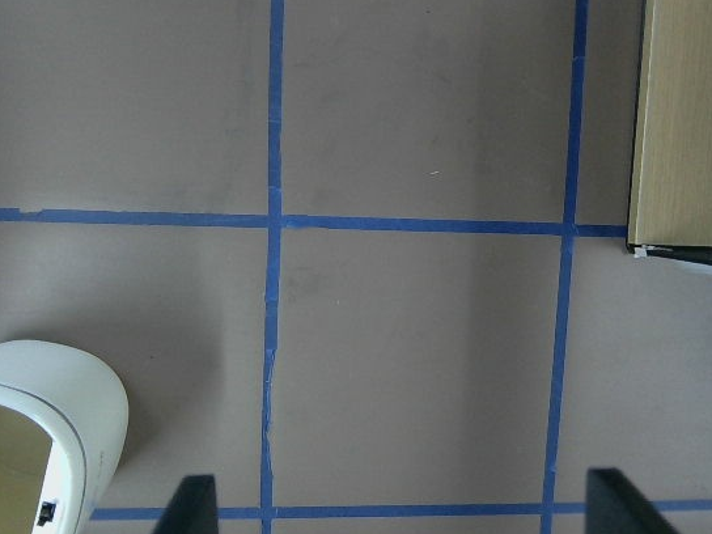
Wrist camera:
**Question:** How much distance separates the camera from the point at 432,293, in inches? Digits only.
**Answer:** 19.1

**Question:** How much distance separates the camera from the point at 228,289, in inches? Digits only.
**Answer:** 18.6

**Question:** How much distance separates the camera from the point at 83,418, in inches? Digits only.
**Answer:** 14.6

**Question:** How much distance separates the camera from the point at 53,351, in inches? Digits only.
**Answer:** 17.0

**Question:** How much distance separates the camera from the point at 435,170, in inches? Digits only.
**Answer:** 18.7

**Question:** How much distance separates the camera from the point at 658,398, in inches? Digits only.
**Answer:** 20.2

